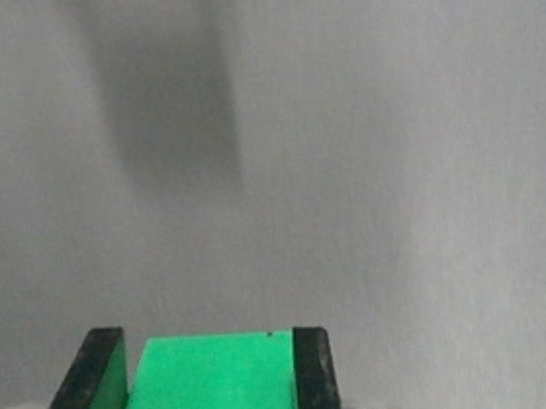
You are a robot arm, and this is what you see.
Looking through the camera, pixel x=227, y=200 is about 243 millimeters away.
Measured in 3D, the distance from pixel x=179, y=302 to pixel x=216, y=298 is 13 millimeters.
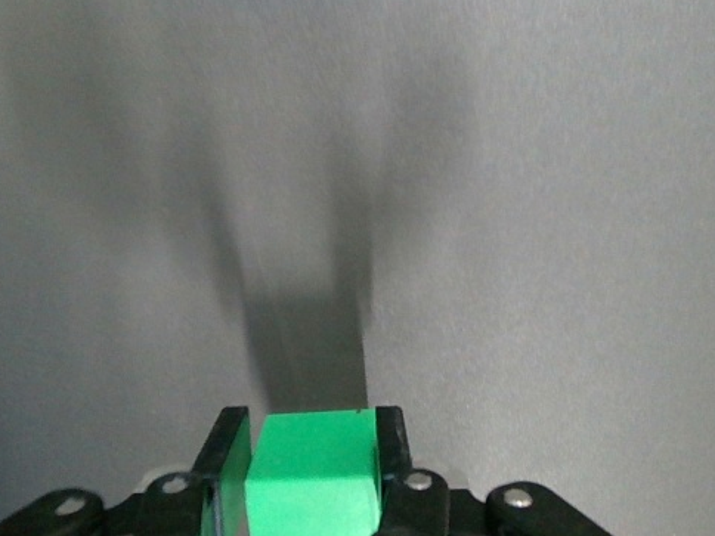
Looking through the camera, pixel x=358, y=253 is about 190 millimeters away.
Measured in 3D, the distance from pixel x=368, y=529 to pixel x=358, y=253 is 85 millimeters.
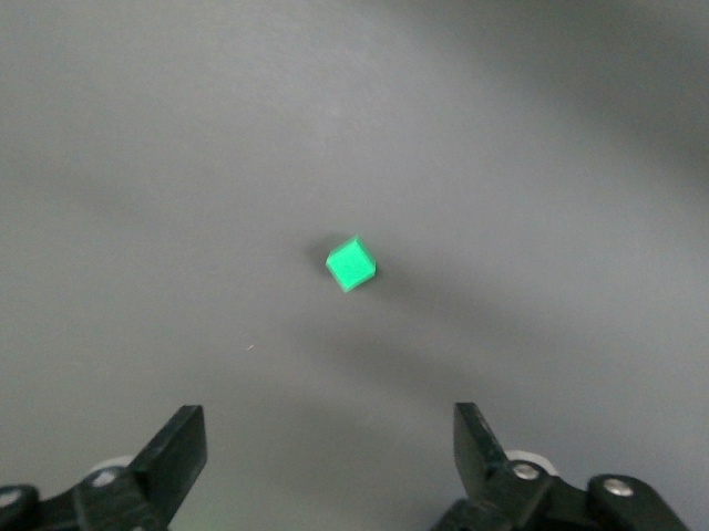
Looking through the camera, pixel x=663, y=502 is about 94 millimeters away.
Measured in 3D, the distance from pixel x=274, y=198 to pixel x=155, y=346 is 212 millimeters.
